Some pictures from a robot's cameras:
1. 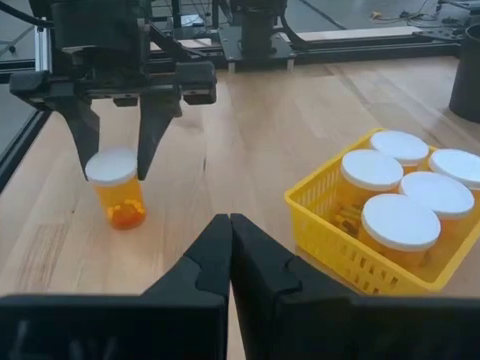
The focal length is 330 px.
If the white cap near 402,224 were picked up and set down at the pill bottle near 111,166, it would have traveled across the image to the left.
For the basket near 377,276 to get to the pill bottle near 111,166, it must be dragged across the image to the left.
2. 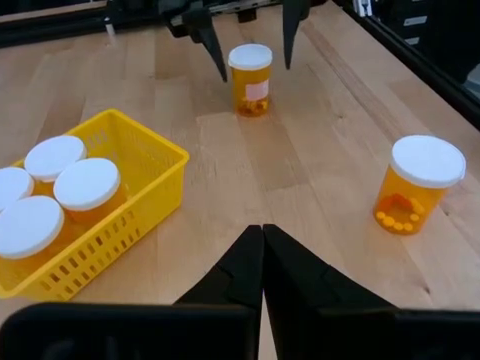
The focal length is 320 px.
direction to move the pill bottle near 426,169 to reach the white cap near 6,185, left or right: left
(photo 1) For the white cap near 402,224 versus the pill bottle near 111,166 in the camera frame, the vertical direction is down.
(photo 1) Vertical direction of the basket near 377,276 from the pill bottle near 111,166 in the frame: down
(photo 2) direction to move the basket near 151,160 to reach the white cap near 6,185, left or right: left
